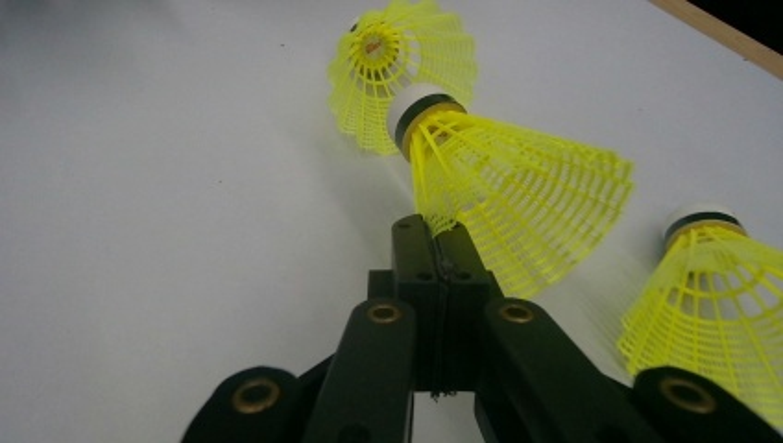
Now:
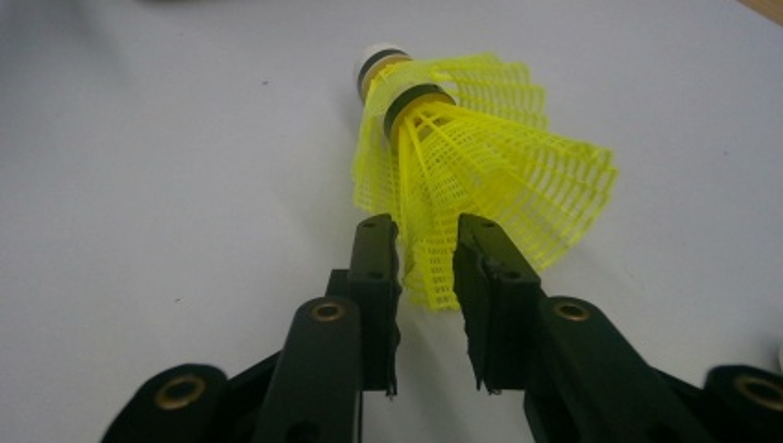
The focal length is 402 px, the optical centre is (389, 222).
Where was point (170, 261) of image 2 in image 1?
[214, 157]
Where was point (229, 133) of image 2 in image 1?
[256, 78]
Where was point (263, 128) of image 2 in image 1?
[282, 76]
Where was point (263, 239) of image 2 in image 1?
[284, 147]
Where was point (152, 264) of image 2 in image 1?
[200, 159]
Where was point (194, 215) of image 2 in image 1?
[231, 129]
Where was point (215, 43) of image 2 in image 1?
[241, 16]
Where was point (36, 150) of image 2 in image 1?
[105, 82]
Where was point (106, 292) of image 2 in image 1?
[167, 175]
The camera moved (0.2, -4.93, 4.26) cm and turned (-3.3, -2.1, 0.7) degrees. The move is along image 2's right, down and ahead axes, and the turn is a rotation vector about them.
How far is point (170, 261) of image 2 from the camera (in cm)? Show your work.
Match in image 1: (214, 157)
Lens distortion: small
Without the rotation = (214, 157) rotated by (3.3, 2.1, -0.7) degrees = (229, 136)
Disparity in y = 136 - 261 = -125 px
Pixels from centre = 136 - 222 = -86 px
Depth = (focal length × move down - pixels from centre × move ahead) / disparity = (402 × (-4.93) - (-86) × 4.26) / (-125) = (-1981.86 - (-366.36)) / (-125) = -1615.5 / (-125) = 12.9 cm
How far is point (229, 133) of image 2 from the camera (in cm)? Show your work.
Match in image 1: (256, 78)
Lens distortion: small
Without the rotation = (256, 78) rotated by (3.3, 2.1, -0.7) degrees = (267, 55)
Disparity in y = 55 - 133 = -78 px
Pixels from centre = 55 - 222 = -167 px
Depth = (focal length × move down - pixels from centre × move ahead) / disparity = (402 × (-4.93) - (-167) × 4.26) / (-78) = (-1981.86 - (-711.42)) / (-78) = -1270.44 / (-78) = 16.3 cm
